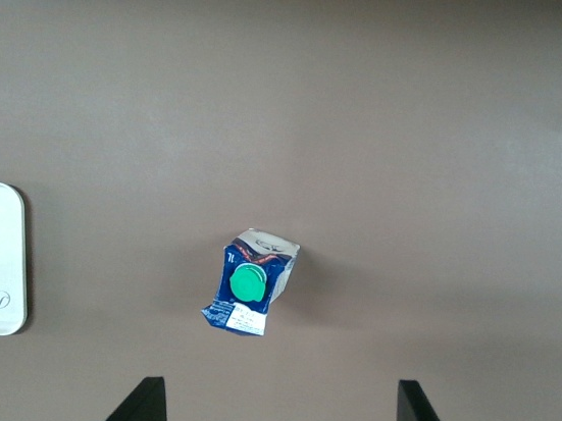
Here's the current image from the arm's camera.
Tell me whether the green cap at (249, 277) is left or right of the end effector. left
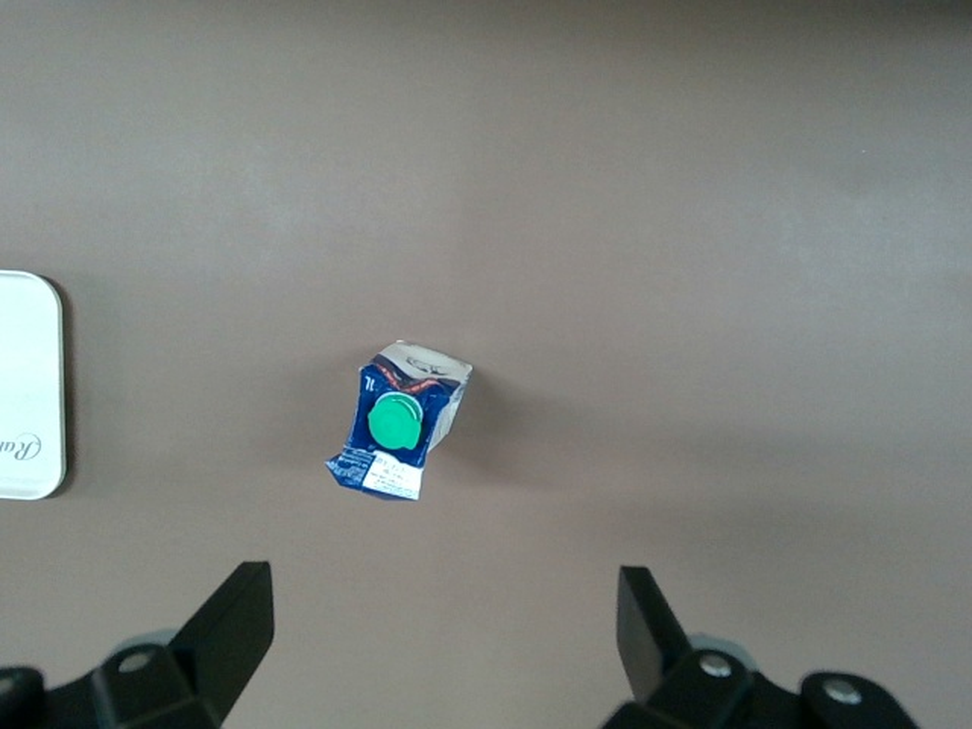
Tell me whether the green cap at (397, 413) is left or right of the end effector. left
